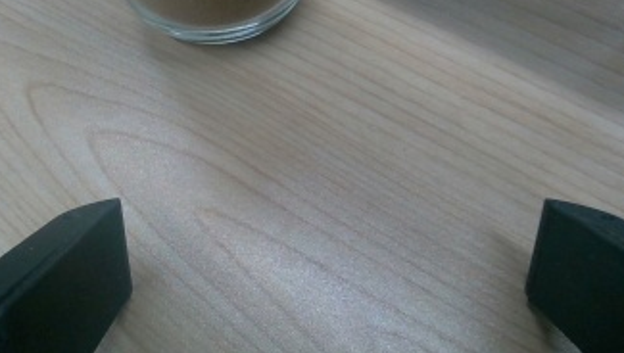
> What's the range from the camera to the surface at 605,50? A rough figure will do.
about 10 cm
> The surface at 563,137 and the surface at 365,93: distance? A rough figure will do.
about 4 cm
> How much distance separates the camera from the surface at 530,142? A rough figure will do.
about 9 cm
